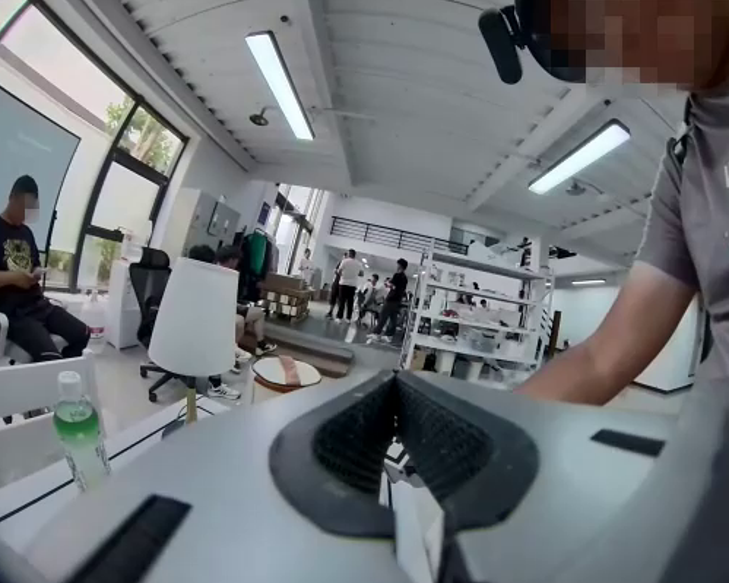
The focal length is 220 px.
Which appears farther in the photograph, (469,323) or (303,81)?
(469,323)

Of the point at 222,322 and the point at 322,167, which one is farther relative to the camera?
the point at 322,167

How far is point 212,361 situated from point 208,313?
79 millimetres

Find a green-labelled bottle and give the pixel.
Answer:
(78,430)

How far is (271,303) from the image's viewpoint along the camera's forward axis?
3.786 meters

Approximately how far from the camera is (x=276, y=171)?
3.354 m

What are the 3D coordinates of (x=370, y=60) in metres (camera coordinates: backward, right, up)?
(-1.177, -0.003, 1.779)

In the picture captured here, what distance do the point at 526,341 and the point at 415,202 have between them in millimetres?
2927

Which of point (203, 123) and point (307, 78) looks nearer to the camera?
point (307, 78)

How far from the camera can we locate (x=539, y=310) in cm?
298.9

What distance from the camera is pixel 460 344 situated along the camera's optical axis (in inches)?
120.28

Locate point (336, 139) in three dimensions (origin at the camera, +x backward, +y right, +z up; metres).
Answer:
(-2.091, -0.339, 1.659)

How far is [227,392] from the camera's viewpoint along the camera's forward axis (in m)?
1.724

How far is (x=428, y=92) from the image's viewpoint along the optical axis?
137.5 cm

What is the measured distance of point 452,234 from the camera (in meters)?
4.619

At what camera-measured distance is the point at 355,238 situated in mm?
4942

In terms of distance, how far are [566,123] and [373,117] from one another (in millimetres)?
1624

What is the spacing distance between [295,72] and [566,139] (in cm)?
260.5
